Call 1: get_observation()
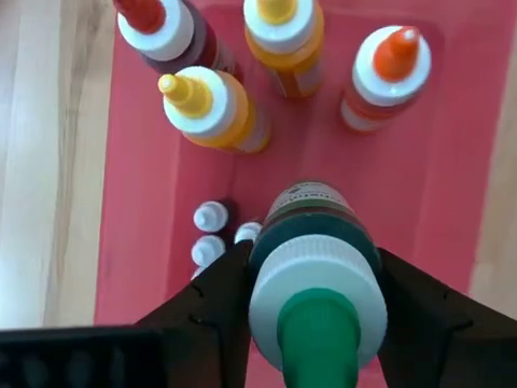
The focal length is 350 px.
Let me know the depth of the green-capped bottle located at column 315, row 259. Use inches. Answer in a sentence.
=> Its depth is about 3 inches.
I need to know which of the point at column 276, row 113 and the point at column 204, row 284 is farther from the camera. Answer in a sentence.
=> The point at column 276, row 113 is farther.
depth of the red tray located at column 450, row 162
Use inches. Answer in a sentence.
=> The camera is 9 inches from the red tray located at column 450, row 162.
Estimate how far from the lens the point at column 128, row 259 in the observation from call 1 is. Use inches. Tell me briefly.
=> 10 inches or so.
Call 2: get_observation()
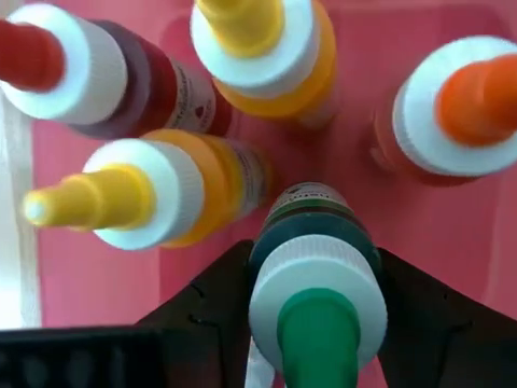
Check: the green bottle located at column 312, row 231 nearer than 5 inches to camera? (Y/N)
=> Y.
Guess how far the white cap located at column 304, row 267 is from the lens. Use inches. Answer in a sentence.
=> Its depth is about 3 inches.
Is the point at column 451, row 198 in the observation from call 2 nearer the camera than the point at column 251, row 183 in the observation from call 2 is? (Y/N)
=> N.
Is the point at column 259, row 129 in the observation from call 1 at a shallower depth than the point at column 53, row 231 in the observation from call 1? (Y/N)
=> Y.
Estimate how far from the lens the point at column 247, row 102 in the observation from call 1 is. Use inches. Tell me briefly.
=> Maybe 6 inches.
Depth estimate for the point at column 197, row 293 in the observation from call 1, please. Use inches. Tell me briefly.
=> 3 inches, roughly.
